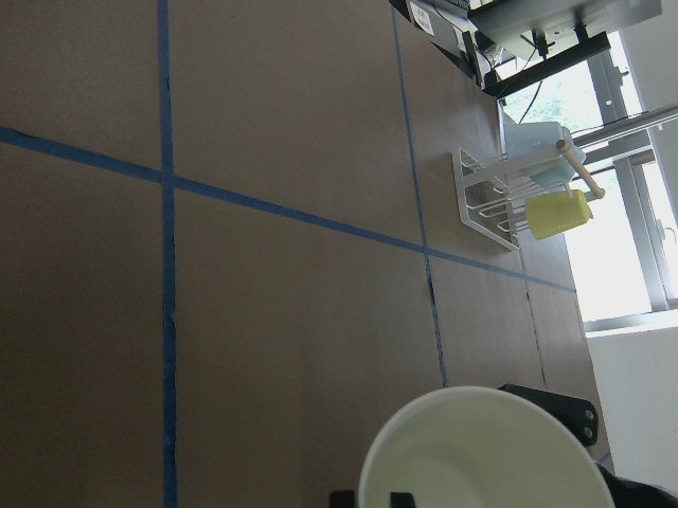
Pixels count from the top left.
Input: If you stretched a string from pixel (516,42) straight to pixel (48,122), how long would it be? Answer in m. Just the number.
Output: 1.090
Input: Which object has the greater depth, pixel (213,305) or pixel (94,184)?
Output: pixel (213,305)
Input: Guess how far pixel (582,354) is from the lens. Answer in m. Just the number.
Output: 1.188
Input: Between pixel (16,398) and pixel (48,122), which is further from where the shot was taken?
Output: pixel (48,122)
